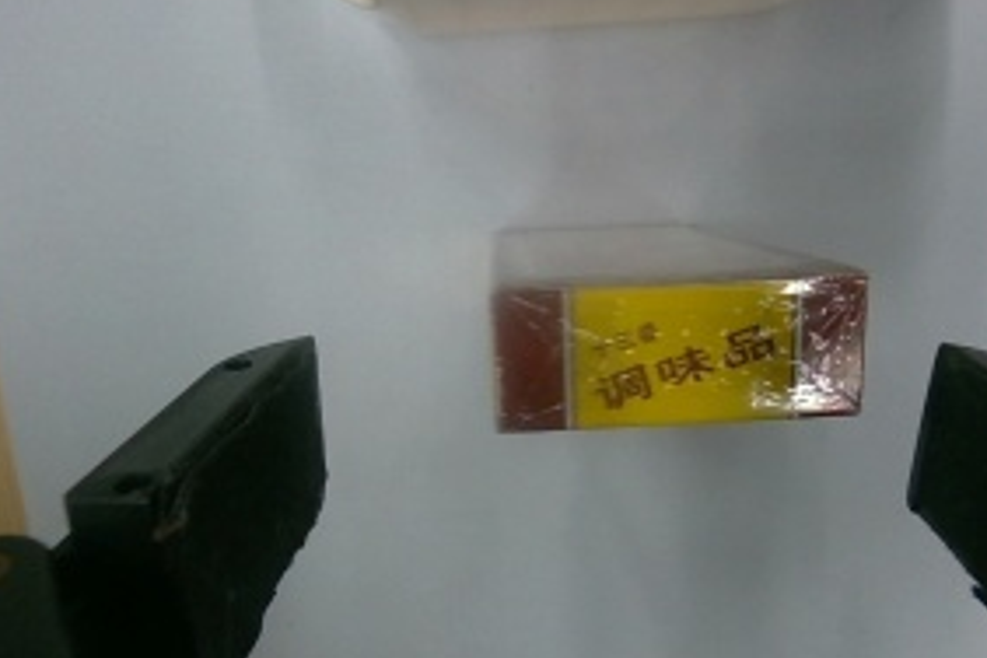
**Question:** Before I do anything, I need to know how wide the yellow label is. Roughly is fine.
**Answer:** 2 centimeters.

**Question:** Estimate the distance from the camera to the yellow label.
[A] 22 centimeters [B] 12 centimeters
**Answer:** [B]

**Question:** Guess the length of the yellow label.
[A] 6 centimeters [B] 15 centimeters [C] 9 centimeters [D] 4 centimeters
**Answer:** [D]

